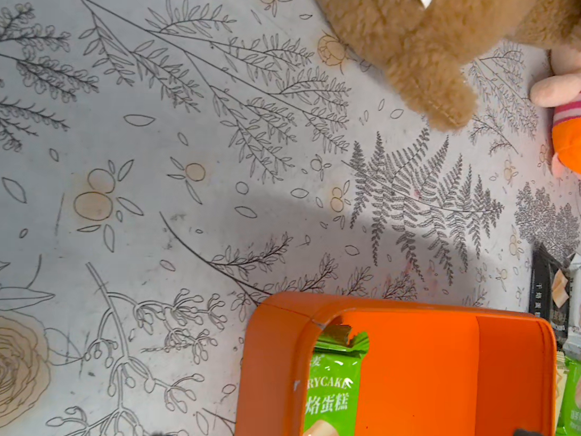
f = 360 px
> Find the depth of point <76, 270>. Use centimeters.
15.3cm
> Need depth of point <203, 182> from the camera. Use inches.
7.0in
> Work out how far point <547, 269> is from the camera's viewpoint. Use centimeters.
28.4cm
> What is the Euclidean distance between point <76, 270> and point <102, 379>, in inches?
1.7in
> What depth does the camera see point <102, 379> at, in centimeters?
15.3cm
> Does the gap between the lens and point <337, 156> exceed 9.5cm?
yes
